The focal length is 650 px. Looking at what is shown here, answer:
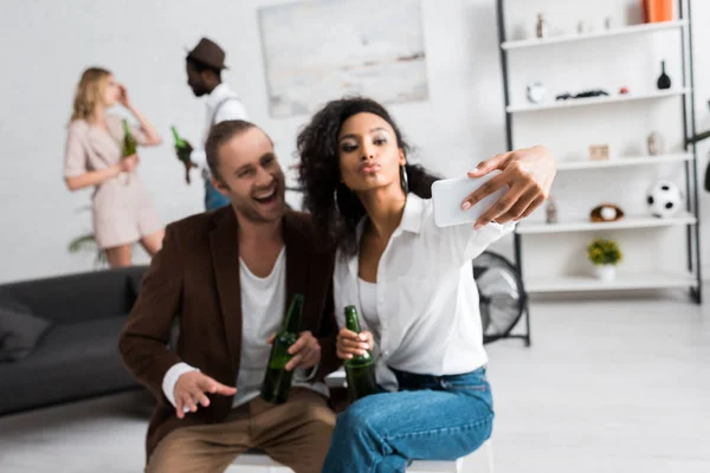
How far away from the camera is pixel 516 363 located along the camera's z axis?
314 centimetres

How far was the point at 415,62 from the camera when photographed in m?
4.35

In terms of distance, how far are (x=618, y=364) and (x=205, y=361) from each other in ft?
6.83

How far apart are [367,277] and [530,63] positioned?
10.2 ft

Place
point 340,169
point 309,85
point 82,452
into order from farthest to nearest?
point 309,85, point 82,452, point 340,169

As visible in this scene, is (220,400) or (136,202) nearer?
(220,400)

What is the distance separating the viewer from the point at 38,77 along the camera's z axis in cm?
512

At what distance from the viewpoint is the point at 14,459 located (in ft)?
9.03

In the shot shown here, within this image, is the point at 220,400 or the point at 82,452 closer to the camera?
the point at 220,400

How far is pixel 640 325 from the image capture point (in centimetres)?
351

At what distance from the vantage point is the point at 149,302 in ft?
5.45

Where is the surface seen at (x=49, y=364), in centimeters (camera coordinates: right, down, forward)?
(-132, 55, 279)

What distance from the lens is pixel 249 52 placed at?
4.63 m

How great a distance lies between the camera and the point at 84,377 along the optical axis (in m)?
2.79

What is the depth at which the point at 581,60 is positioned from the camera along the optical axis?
414 centimetres

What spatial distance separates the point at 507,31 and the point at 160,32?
2515mm

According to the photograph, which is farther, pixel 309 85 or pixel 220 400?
pixel 309 85

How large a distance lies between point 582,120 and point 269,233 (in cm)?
308

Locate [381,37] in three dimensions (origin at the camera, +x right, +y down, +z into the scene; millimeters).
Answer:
(180, -1345, 4352)

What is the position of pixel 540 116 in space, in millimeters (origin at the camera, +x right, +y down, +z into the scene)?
(1220, -791, 4250)

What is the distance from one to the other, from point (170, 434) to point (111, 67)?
4044 millimetres

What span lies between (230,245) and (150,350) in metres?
0.33

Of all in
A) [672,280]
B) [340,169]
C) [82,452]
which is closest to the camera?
[340,169]
